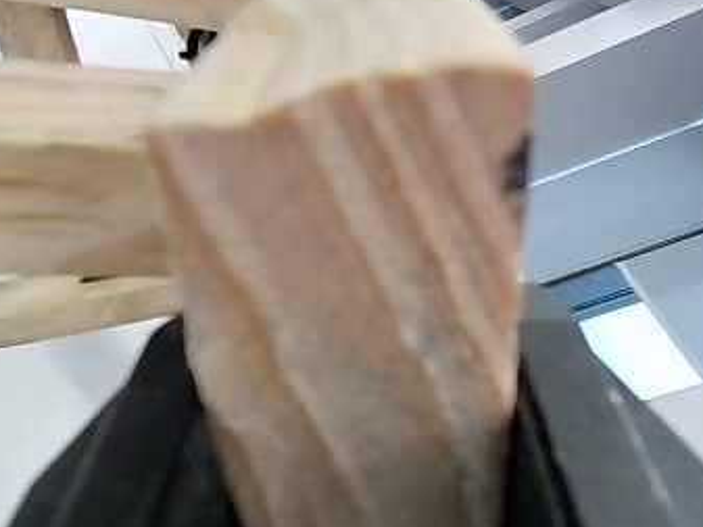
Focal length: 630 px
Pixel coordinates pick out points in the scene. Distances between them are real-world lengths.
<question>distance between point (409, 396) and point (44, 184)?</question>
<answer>about 0.045 m</answer>
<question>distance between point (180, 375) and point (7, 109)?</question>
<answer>about 0.037 m</answer>
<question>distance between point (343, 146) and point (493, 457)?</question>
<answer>about 0.035 m</answer>
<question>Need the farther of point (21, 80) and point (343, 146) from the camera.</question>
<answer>point (21, 80)</answer>
